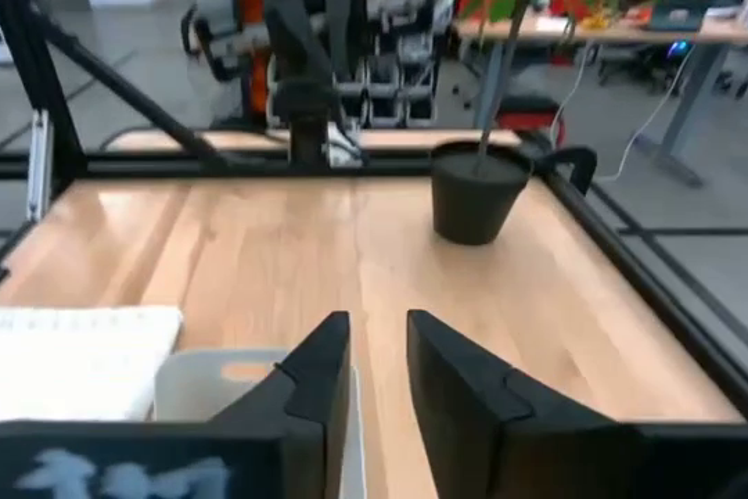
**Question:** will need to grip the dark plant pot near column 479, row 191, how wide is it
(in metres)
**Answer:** about 0.098 m

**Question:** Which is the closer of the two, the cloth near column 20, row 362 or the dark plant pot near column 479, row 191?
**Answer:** the cloth

